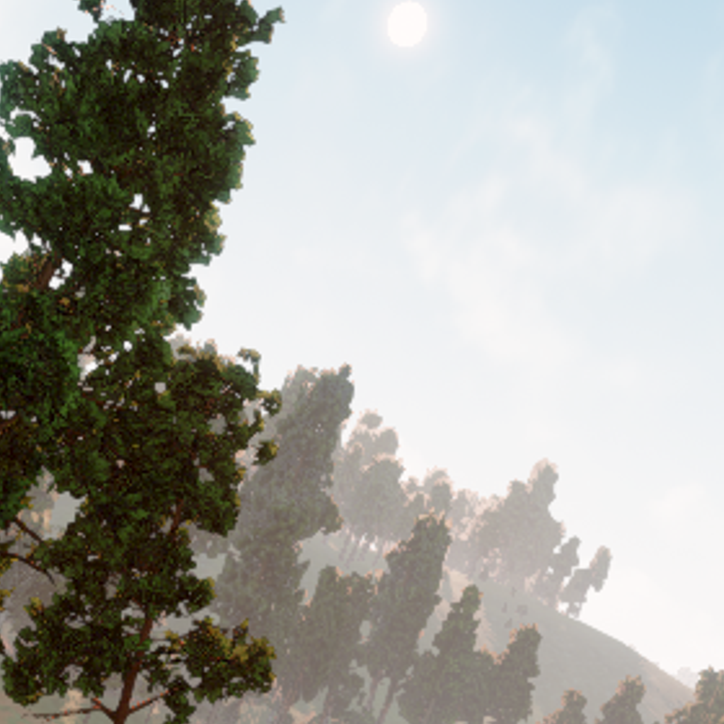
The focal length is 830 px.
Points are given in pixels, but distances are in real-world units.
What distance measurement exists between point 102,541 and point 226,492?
6.87 metres

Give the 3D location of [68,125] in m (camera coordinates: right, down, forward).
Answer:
(-10.34, -7.96, 29.60)

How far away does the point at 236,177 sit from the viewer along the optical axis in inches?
1229

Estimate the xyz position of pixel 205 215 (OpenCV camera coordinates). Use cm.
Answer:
(-632, -544, 3337)

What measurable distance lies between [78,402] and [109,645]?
9640 millimetres

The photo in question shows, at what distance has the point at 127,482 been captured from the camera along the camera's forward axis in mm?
32589

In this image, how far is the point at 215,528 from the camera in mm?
31952

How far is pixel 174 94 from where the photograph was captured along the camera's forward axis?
30830 millimetres

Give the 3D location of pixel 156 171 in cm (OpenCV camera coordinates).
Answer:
(-722, -626, 2931)

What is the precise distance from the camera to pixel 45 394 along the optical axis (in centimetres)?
2598

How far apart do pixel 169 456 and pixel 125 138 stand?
38.2 ft

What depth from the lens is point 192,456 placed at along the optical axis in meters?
34.1

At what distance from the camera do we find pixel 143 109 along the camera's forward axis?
1239 inches

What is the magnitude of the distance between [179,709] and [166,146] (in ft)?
68.3

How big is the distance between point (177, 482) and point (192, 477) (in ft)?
2.35

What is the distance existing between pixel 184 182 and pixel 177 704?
1928 centimetres

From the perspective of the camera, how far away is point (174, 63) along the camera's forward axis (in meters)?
31.7

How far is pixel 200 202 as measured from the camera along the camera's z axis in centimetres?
3083
